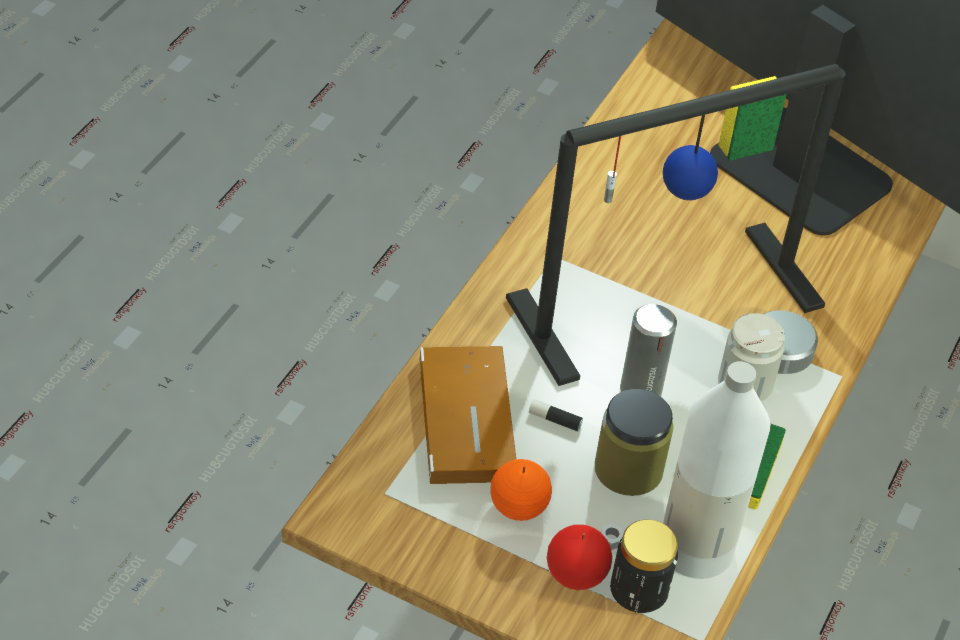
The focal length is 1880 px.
* **nearest pick (the surface at (191, 23), the box at pixel (466, 413)):** box at pixel (466, 413)
* **the jar at pixel (634, 442) depth (from camera) (feet):** 7
* **distance from camera to the monitor at pixel (875, 102) (feet):** 8
* **3D dist the monitor at pixel (875, 102) to the box at pixel (466, 413) (feet):** 2
* **depth at the surface at (3, 77) (feet):** 13
* **distance camera to the bottle at pixel (716, 473) (feet):** 7
